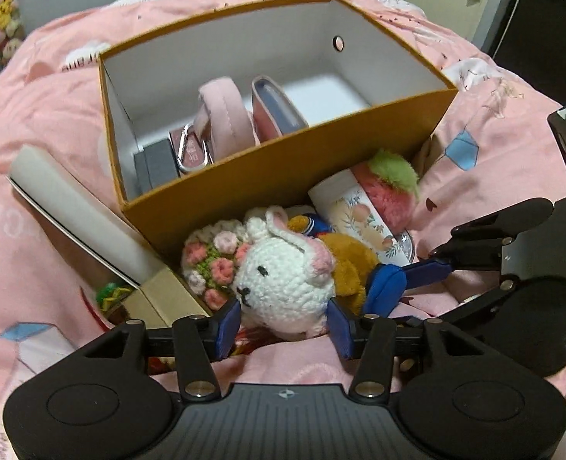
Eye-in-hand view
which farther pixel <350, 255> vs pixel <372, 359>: pixel <350, 255>
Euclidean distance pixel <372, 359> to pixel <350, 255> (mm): 115
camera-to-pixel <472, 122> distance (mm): 232
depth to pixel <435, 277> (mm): 176
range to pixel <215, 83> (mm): 182
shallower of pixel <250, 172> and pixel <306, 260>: pixel <306, 260>
